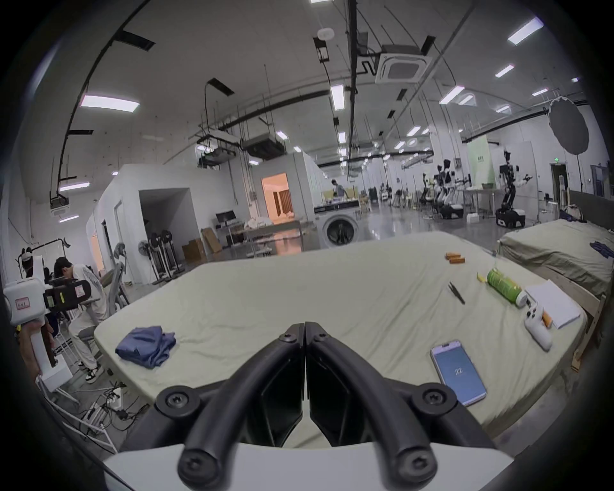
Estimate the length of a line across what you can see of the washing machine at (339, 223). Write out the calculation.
Physical span ≈ 53.3 cm
Endpoints: (316, 225), (358, 222)
Span in the image = √((358 − 316)² + (225 − 222)²) = 42 px
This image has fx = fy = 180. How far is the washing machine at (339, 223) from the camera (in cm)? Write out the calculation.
Depth = focal length × physical span ÷ span in the image = 180 × 53.3 ÷ 42 = 228.4 cm
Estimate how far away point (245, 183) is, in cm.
671.9
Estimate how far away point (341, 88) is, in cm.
299.9
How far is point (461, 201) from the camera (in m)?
3.95
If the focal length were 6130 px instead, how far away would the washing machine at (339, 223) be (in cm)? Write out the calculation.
Depth = focal length × physical span ÷ span in the image = 6130 × 53.3 ÷ 42 = 7779.3 cm
